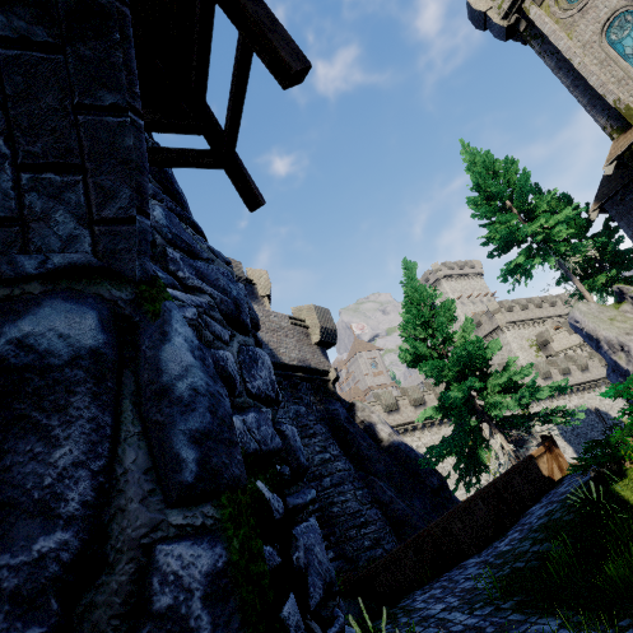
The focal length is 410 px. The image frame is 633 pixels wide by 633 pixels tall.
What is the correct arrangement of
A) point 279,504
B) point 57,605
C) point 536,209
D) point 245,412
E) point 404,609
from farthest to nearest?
point 536,209
point 404,609
point 245,412
point 279,504
point 57,605

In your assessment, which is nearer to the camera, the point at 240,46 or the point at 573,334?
the point at 240,46

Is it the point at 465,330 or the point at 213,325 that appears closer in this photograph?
the point at 213,325

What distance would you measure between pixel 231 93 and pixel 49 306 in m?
2.84

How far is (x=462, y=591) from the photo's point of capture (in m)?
8.40

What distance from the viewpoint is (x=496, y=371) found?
17814 mm

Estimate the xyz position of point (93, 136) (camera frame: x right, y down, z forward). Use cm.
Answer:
(-67, -53, 122)

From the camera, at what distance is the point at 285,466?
8.17ft

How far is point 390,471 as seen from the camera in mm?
15742

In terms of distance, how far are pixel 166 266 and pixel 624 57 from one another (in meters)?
26.3

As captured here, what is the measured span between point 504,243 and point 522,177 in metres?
3.57

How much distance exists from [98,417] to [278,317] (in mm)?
16251

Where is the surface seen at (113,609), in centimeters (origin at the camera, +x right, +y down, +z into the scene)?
(-39, 57, 72)

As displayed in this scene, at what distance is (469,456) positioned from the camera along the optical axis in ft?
53.5

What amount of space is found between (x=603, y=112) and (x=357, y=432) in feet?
64.9

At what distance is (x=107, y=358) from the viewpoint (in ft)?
3.21

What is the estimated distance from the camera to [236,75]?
3125mm

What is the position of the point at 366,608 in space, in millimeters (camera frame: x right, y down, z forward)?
(1197, 7109, 9493)

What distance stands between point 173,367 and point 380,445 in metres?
18.1

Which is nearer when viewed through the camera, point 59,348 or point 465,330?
point 59,348

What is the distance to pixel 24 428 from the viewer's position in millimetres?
835

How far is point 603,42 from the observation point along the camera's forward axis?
21588 mm

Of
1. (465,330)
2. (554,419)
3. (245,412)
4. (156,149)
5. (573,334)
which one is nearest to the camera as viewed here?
(245,412)
